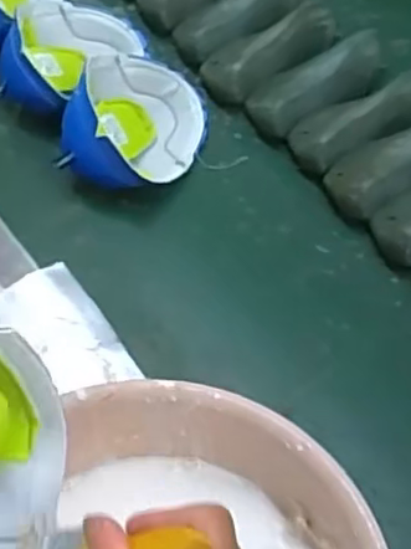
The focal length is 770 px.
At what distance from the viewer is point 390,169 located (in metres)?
0.79

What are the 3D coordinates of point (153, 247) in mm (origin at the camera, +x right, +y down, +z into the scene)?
(-52, -25, 780)

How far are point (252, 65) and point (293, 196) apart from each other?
165 mm

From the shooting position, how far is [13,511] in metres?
0.39

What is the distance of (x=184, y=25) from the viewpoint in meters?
0.95

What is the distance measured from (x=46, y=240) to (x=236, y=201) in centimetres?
20.0

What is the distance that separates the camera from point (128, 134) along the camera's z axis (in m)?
0.86

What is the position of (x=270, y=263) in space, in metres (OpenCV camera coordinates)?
(0.065, -0.009, 0.766)

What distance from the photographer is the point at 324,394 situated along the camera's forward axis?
688 mm

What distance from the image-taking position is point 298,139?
2.783 ft

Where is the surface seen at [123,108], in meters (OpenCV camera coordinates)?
(-0.088, -0.177, 0.855)

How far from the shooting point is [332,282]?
29.74 inches

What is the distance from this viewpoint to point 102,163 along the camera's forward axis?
0.80 m

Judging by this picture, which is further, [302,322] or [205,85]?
[205,85]

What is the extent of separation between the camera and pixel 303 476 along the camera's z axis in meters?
0.50

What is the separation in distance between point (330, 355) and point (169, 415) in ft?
0.76

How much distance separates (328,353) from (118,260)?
0.740 ft

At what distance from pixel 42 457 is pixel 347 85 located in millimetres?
614

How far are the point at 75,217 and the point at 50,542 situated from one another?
472mm
